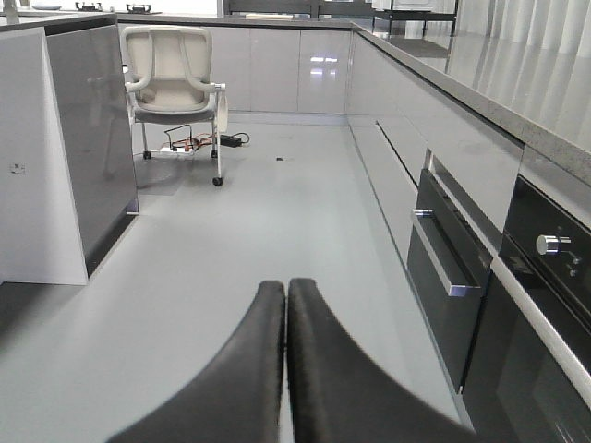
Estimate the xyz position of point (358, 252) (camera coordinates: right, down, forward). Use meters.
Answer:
(0.320, 0.220, 1.958)

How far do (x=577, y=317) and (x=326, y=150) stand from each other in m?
2.648

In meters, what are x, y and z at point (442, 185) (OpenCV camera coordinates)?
(0.465, -0.045, 1.342)

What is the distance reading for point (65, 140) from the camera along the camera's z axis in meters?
1.524

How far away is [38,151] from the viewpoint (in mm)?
1514

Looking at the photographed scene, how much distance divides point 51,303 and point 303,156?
75.67 inches

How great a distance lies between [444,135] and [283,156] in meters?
1.914

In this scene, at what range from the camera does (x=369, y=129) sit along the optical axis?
8.740 ft

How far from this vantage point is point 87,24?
1660 mm

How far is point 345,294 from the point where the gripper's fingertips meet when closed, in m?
1.603

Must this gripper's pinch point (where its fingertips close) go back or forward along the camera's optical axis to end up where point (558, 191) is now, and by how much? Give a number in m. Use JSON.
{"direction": "forward", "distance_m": 0.593}

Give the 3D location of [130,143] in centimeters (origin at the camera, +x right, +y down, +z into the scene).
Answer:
(-71.5, -27.0, 213.0)

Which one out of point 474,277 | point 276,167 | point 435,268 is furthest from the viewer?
point 276,167

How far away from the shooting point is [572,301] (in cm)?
68.2

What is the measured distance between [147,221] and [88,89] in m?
0.723

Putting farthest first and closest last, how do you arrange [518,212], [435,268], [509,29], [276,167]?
[276,167] > [509,29] > [435,268] > [518,212]

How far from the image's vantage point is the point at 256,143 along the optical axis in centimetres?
340.3

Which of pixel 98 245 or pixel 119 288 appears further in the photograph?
pixel 98 245

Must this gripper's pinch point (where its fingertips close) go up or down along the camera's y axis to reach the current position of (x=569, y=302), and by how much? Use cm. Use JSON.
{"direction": "down", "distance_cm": 12.2}

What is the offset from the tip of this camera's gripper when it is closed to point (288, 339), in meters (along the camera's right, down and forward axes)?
(0.001, 0.003, -0.011)

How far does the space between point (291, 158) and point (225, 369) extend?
3.036 m

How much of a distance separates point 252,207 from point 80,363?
1.193 m

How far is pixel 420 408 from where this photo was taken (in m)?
0.066

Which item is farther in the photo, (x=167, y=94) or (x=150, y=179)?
(x=150, y=179)

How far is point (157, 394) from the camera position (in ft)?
4.083

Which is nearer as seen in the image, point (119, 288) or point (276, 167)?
point (119, 288)

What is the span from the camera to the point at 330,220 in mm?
2243
